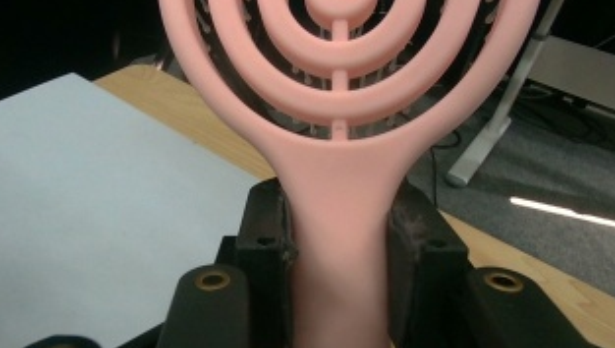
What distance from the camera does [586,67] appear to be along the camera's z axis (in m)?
1.365

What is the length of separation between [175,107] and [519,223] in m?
1.156

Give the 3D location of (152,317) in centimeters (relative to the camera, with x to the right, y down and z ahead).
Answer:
(-10.4, 9.6, 27.5)

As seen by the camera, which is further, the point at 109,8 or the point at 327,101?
the point at 109,8

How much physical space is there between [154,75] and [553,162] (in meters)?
1.476

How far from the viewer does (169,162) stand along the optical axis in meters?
0.392

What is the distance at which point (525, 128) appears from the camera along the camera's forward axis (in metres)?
1.703

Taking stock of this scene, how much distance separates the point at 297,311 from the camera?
7.7cm

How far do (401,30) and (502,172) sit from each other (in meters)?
1.549

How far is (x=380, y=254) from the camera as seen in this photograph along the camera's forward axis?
3.08 inches

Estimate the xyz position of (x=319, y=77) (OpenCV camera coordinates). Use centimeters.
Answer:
(0.2, -1.8, 8.0)

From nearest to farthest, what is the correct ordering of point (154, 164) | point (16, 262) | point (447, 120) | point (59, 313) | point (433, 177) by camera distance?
point (447, 120) < point (59, 313) < point (16, 262) < point (154, 164) < point (433, 177)

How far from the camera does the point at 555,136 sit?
5.499ft

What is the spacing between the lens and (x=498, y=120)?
1.566 m

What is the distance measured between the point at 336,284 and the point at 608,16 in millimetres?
1799

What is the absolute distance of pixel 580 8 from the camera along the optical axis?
1506 mm

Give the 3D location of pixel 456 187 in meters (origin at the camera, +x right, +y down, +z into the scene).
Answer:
(0.480, 0.046, 1.397)

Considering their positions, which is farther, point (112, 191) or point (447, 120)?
point (112, 191)

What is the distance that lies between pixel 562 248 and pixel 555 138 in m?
0.591

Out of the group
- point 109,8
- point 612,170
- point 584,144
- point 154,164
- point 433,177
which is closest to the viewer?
point 154,164

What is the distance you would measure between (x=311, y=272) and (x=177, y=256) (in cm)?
26.1

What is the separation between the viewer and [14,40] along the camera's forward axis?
0.936m

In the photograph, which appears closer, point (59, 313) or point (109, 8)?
point (59, 313)
